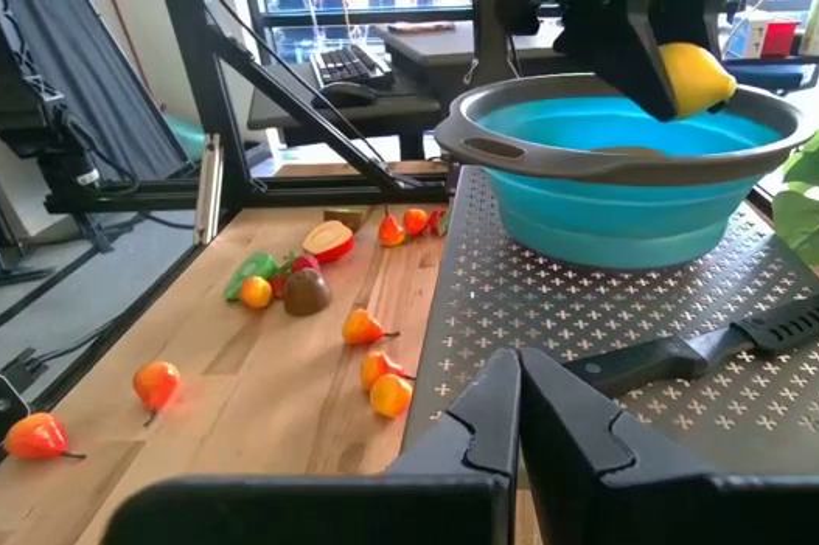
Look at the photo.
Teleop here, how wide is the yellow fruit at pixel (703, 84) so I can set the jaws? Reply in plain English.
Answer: Probably around 3.2 cm.
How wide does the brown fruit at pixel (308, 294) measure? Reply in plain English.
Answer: Around 4.2 cm, I'd say.
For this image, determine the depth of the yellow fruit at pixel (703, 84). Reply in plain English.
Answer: 28.2 cm or so.
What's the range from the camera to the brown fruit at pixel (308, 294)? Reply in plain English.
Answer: Its depth is about 49.6 cm.
